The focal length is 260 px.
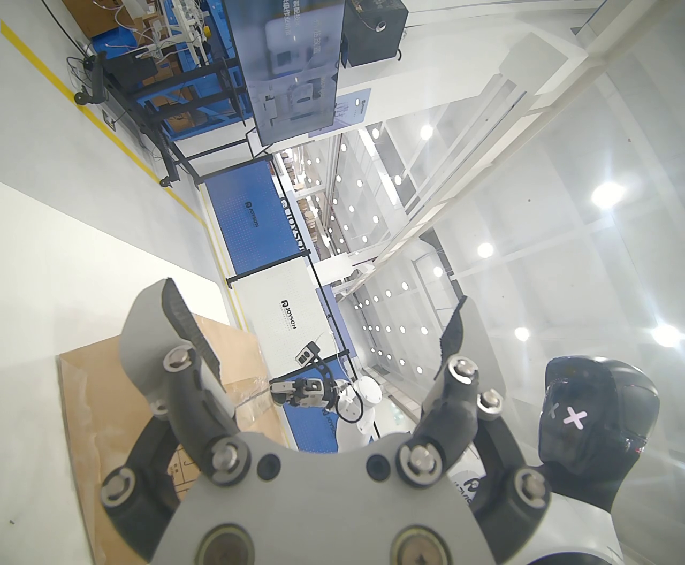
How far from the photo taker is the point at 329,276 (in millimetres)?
6264

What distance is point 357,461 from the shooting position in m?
0.062

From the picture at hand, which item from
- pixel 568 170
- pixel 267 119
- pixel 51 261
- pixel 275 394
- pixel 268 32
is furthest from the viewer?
pixel 568 170

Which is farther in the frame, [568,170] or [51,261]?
[568,170]

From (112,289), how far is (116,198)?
1.650m

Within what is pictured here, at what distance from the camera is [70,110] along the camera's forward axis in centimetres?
136.0

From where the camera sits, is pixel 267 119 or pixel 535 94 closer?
pixel 267 119

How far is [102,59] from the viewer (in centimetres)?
150.8

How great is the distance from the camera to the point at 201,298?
0.703m

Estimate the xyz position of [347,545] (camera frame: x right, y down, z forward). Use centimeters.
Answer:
(0.4, 5.2, 4.8)

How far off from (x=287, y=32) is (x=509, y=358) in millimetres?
5527

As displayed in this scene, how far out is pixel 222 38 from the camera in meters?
2.093

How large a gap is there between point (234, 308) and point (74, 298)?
8.579 ft

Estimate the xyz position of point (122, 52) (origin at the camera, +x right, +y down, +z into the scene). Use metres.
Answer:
(-1.515, -1.734, 1.697)

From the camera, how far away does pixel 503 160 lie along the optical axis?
12.568 feet

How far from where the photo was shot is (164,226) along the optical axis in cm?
205.6

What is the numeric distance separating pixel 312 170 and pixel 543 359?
6.572 meters

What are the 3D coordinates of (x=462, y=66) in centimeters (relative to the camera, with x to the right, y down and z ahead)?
(151.5, -246.9, 269.9)

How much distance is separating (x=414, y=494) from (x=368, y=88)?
3.410 metres

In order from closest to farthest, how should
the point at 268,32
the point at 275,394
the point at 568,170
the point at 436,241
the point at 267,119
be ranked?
the point at 275,394 < the point at 268,32 < the point at 267,119 < the point at 568,170 < the point at 436,241

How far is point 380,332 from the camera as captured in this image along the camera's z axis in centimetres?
794.4

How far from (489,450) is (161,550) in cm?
9.0

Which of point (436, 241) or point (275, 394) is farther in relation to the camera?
point (436, 241)
